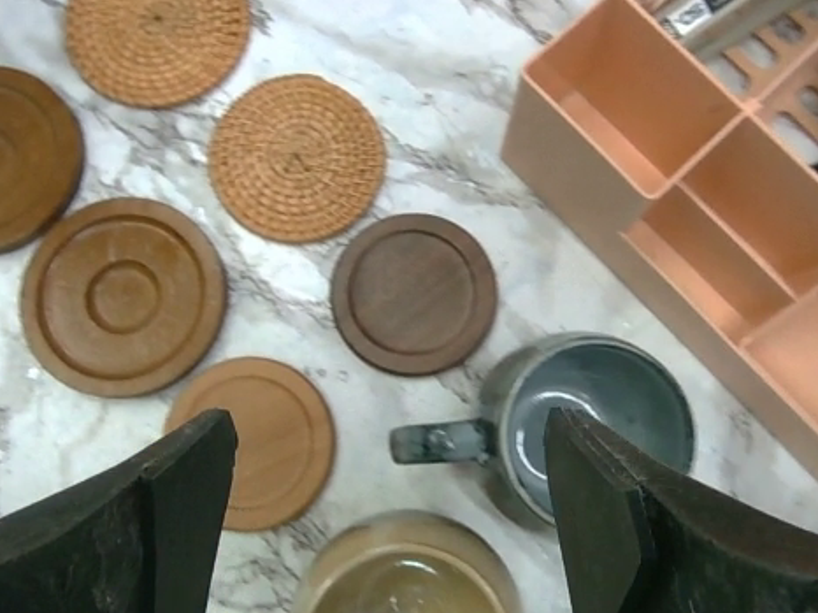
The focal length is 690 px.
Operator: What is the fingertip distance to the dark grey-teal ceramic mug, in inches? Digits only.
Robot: 8.0
